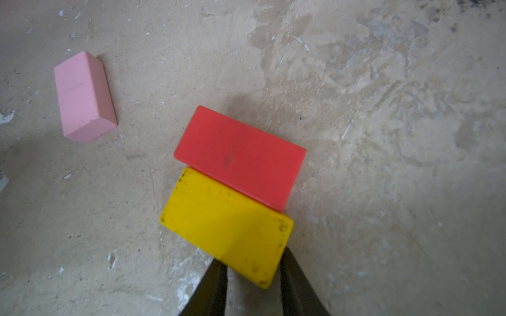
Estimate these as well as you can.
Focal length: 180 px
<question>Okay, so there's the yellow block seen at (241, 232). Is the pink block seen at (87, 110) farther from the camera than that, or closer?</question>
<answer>farther</answer>
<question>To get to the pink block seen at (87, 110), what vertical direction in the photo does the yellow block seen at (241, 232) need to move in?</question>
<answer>up</answer>
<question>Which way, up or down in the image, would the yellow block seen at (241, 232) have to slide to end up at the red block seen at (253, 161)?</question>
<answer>up</answer>
